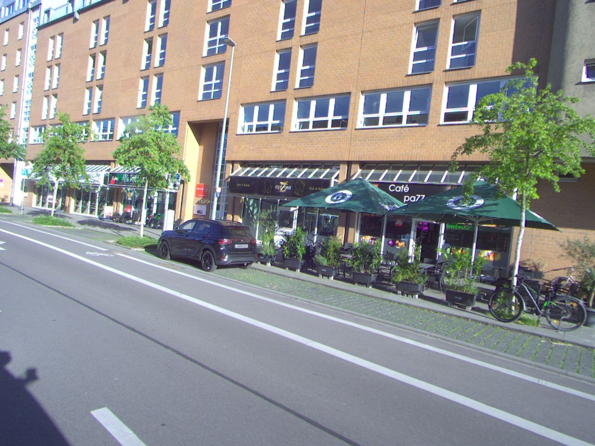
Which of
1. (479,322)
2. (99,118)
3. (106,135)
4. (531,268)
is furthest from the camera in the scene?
(106,135)

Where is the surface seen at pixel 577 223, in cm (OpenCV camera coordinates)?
(1034, 2, 1361)

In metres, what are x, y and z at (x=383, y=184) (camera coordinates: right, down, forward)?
(3.87, -1.67, 16.47)

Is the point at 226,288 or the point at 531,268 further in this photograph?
the point at 531,268

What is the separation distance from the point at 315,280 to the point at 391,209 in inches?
135

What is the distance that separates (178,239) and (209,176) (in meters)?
12.8

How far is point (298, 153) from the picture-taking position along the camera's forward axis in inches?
773

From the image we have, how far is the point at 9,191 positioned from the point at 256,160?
124 feet

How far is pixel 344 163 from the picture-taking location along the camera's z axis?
721 inches

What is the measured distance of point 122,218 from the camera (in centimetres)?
2798

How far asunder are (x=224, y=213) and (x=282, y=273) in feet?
40.2

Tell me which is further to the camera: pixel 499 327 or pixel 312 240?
pixel 312 240

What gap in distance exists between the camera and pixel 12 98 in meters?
40.2

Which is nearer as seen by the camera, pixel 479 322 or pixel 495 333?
pixel 495 333

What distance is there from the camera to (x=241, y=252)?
11.7 metres

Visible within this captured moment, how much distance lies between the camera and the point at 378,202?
472 inches

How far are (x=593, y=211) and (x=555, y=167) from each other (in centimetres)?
605

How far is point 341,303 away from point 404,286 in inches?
89.9

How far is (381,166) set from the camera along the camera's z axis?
18.0 meters

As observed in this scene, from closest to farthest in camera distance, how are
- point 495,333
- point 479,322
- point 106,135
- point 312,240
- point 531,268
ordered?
point 495,333, point 479,322, point 531,268, point 312,240, point 106,135

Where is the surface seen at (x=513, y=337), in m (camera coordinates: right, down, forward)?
(4.29, 2.19, 7.26)

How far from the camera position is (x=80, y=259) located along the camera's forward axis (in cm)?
1074

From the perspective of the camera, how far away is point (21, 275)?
7.30m
